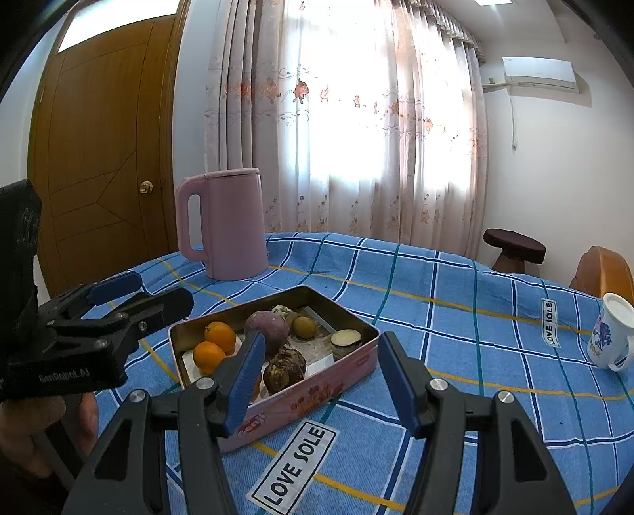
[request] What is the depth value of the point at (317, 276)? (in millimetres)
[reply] 462 mm
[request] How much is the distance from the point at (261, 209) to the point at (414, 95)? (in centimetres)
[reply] 144.9 cm
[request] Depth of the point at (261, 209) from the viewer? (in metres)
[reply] 0.468 m
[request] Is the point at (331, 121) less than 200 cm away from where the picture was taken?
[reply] yes
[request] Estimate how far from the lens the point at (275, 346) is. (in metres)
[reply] 0.260 m
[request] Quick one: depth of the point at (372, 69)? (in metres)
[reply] 1.020 m
